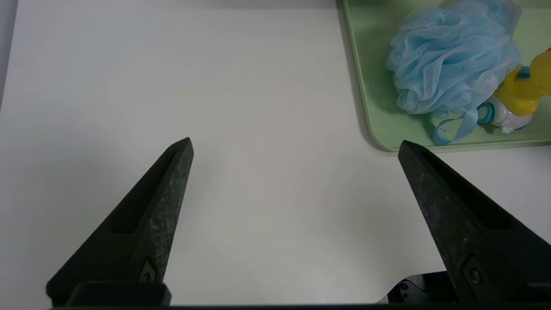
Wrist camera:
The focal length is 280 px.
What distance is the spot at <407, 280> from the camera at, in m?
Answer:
Looks like 0.312 metres.
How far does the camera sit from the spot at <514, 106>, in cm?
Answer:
Maybe 33.5 centimetres.
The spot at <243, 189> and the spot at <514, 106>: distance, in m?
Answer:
Just about 0.343 metres.
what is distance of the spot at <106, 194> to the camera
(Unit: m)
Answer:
Roughly 0.300 metres.
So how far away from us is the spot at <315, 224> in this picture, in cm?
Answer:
Roughly 31.6 centimetres.
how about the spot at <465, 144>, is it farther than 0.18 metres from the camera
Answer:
yep
